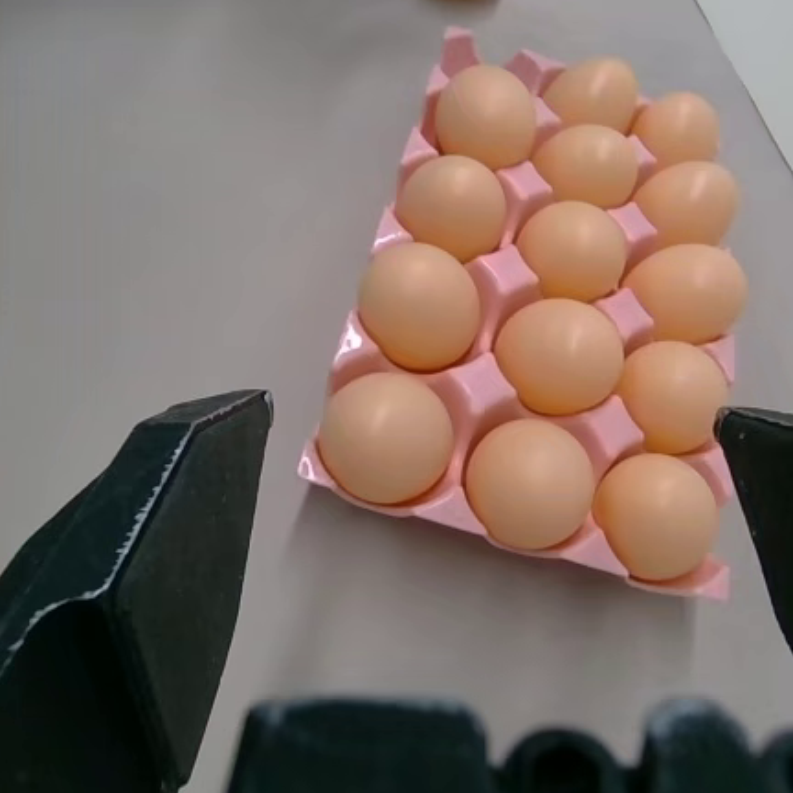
Q1. Teleop here, how wide is the egg seen at <531, 476> so I can set the jaws (cm)?
A1. 3.7 centimetres

Q2. Tell me the distance between the camera and the egg seen at <531, 476>. (in cm)
A2. 20.9 centimetres

